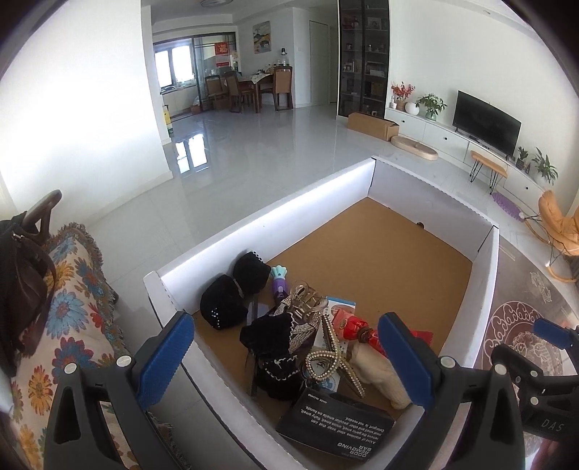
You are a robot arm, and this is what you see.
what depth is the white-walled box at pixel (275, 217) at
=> About 31.8 centimetres
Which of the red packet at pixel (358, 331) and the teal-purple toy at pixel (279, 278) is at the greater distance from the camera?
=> The teal-purple toy
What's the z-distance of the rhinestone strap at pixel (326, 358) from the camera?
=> About 21.5 centimetres
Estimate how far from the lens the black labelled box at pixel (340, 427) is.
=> About 15.5 centimetres
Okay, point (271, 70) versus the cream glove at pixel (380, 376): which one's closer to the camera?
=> The cream glove at pixel (380, 376)
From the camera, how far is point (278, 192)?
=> About 153.5 centimetres
